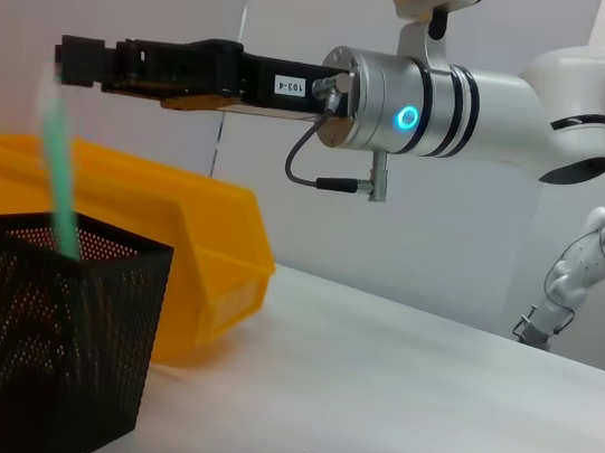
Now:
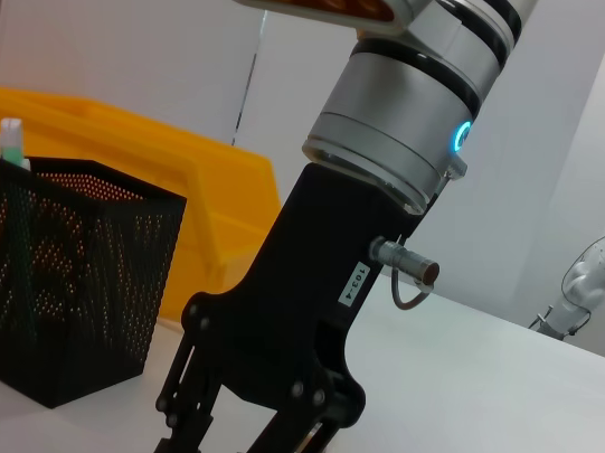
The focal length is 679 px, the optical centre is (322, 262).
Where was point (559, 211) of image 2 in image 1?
[538, 212]
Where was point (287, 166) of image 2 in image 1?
[269, 188]
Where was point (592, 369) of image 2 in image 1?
[585, 382]
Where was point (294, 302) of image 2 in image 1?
moved
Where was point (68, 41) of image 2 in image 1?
[41, 81]
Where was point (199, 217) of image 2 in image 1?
[186, 260]
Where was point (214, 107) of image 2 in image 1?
[191, 134]
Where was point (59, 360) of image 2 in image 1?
[50, 427]
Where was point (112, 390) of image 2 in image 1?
[105, 450]
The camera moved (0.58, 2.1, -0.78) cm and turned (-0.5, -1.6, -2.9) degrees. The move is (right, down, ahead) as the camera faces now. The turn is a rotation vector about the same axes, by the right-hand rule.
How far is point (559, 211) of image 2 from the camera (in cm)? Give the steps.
In image 1: (538, 212)
Lens distortion: small
Without the rotation = (538, 212) rotated by (0.5, 1.6, 2.9) degrees = (562, 217)
Disparity in y = 217 - 211 = 6 px, too small to triangulate
Estimated depth ≈ 246.7 cm
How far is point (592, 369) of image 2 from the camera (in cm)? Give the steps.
In image 1: (585, 382)
Lens distortion: small
Without the rotation = (585, 382) rotated by (0.5, 1.6, 2.9) degrees = (600, 391)
Disparity in y = 391 - 369 = 22 px
Pixels from centre = 391 - 262 = 129 px
Depth = (focal length × move down - pixels from centre × move ahead) / disparity = (679 × 2.1 - 129 × (-0.78)) / 22 = (1425.9 - (-100.62)) / 22 = 1526.52 / 22 = 69.4 cm
